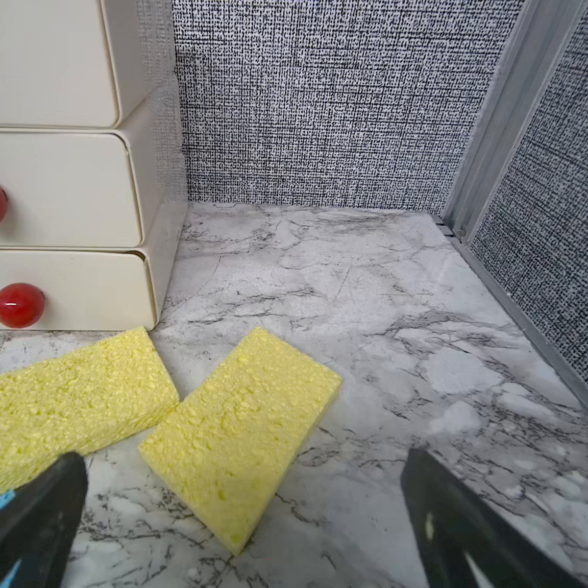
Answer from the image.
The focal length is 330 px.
Increasing the gripper's distance from the drawer near (77, 180) requires a lateral move to the right.
Gripper direction (vertical, image) to get closer to the drawer near (77, 180): up.
